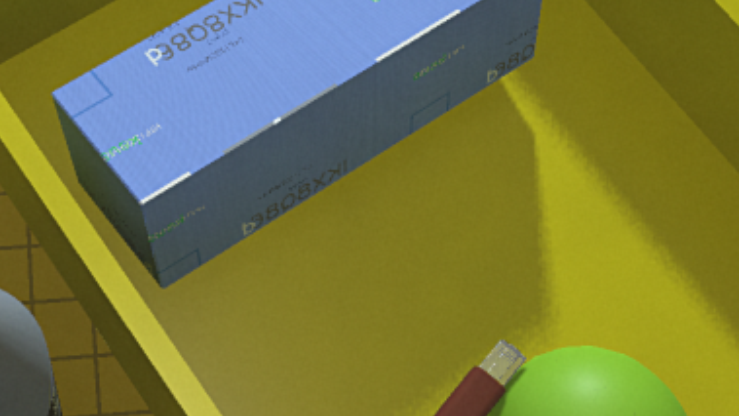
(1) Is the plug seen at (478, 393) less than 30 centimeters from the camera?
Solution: no
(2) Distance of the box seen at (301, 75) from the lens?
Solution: roughly 53.8 centimeters
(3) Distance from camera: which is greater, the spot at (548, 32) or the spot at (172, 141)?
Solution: the spot at (548, 32)
